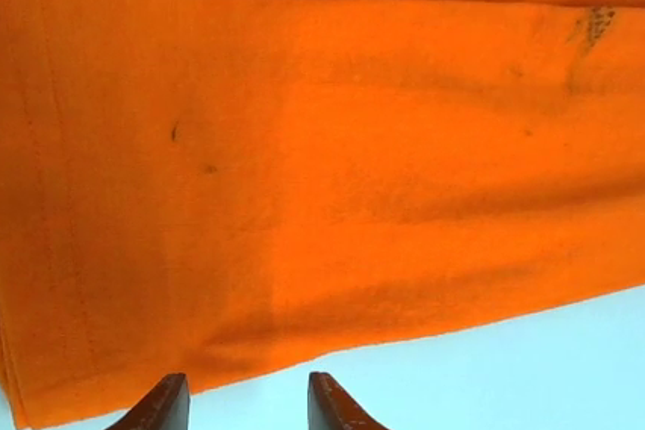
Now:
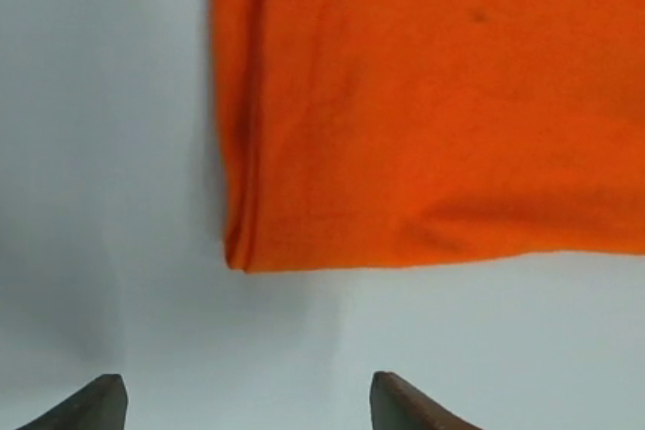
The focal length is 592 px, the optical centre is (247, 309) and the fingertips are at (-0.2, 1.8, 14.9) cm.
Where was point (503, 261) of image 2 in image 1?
[295, 367]
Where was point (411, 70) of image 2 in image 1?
[152, 228]
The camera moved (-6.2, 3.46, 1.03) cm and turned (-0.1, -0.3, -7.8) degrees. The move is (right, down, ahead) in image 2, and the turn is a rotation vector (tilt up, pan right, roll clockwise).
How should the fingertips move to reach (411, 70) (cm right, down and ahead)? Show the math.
Match in image 1: (152, 228)
Lens distortion: small
Without the rotation = (152, 228) rotated by (0.1, 0.3, 7.8) degrees = (167, 215)
Disparity in x = 167 - 411 = -244 px
Pixels from centre = 167 - 247 = -80 px
Depth = (focal length × move right - pixels from centre × move ahead) / disparity = (592 × (-6.2) - (-80) × 1.03) / (-244) = (-3670.4 - (-82.4)) / (-244) = -3588 / (-244) = 14.7 cm
Right of the camera = (x - centre x) × depth / focal length = (411 - 247) × 14.7 / 592 = 4.1 cm
Down from the camera = (y - centre y) × depth / focal length = (70 - 309) × 14.7 / 592 = -5.9 cm
From the fingertips = (right, down, depth) - fingertips = (4.1, -5.9, 14.7) - (-0.2, 1.8, 14.9) = (4.3, -7.7, -0.2) cm
Between the fingers? no
